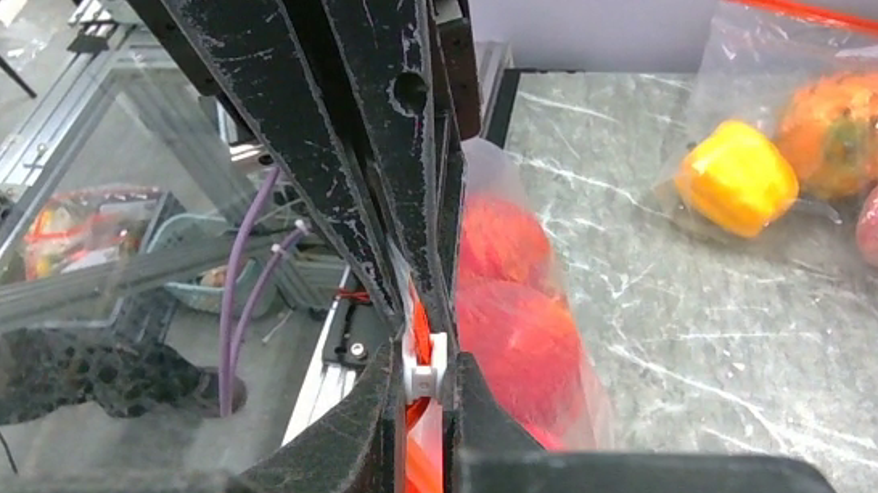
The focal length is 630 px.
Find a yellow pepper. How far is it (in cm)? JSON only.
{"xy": [734, 177], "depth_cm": 46.7}
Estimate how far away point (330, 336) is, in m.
0.520
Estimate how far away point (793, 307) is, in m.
0.474
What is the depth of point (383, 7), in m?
0.124
